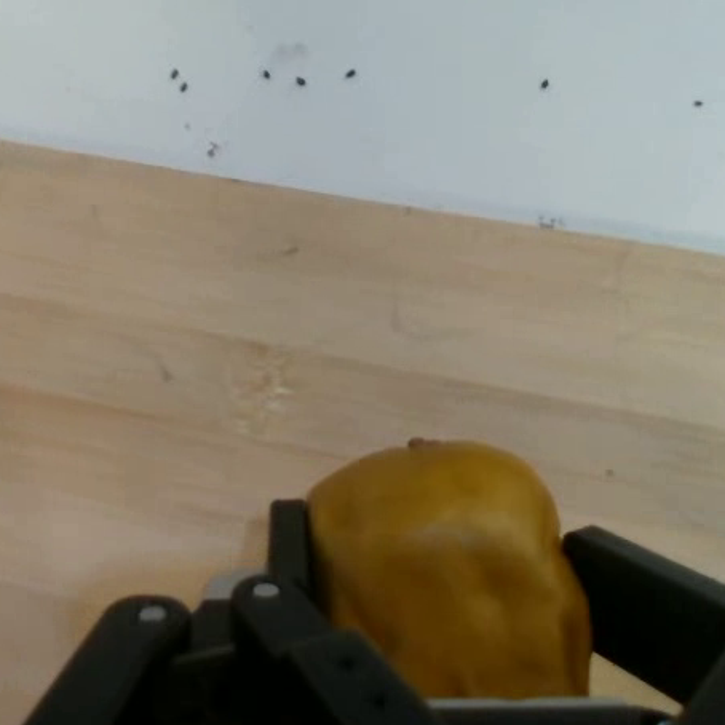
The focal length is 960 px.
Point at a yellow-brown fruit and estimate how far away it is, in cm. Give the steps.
Position in the image: (443, 566)
Endpoints: (320, 584), (566, 560)
Size in the image = √((566 − 320)² + (584 − 560)²) = 247 px
Physical size ≈ 4.1 cm
Distance from the camera = focal length × physical size / size in the image = 960 × 4.1 / 247 = 15.9 cm
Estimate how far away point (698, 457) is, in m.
0.226
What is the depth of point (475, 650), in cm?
14.7
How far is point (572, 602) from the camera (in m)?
0.154
